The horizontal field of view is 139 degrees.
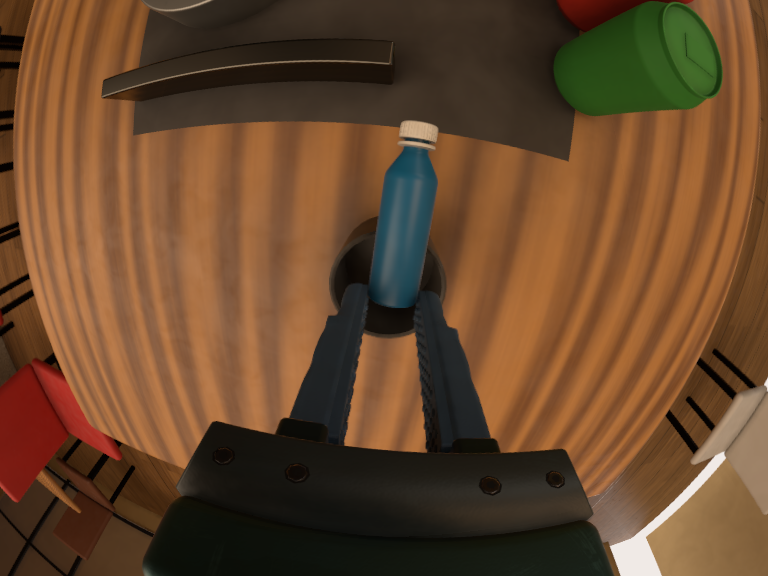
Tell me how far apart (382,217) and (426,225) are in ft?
0.07

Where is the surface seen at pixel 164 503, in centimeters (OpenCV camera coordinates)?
(-210.2, 206.3, 201.7)

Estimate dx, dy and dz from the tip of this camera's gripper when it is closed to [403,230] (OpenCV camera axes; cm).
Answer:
(0.5, -3.3, -2.7)

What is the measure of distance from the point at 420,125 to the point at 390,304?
0.09 meters

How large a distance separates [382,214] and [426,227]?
21 mm

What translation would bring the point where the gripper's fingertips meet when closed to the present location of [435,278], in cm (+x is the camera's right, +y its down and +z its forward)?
(3.2, -1.4, 5.0)

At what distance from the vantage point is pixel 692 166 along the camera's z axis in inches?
7.27

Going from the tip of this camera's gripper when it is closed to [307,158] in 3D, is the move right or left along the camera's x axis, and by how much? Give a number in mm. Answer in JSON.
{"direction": "left", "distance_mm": 59}

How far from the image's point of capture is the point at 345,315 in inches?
5.09

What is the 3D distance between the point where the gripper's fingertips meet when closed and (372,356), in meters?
0.12

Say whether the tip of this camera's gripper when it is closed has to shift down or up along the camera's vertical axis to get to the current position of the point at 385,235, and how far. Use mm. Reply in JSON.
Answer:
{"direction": "up", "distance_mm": 32}

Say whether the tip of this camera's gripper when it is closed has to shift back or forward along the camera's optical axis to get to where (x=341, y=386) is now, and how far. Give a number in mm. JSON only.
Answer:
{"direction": "back", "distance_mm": 78}

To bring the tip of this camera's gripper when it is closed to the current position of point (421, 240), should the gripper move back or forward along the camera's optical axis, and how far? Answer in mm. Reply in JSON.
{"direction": "back", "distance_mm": 22}

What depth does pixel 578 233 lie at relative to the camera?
8.71 inches

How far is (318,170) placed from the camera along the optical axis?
0.696ft

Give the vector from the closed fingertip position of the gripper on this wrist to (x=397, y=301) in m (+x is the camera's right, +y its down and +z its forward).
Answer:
(0.002, -0.001, -0.015)

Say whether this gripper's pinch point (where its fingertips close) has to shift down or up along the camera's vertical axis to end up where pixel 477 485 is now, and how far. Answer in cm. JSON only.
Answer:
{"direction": "down", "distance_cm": 3.1}

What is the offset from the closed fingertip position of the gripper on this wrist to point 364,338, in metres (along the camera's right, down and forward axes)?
(-0.021, 0.035, 0.097)

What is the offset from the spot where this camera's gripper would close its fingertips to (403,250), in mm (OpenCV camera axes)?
(5, -24, -24)

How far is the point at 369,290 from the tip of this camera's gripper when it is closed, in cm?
1.5
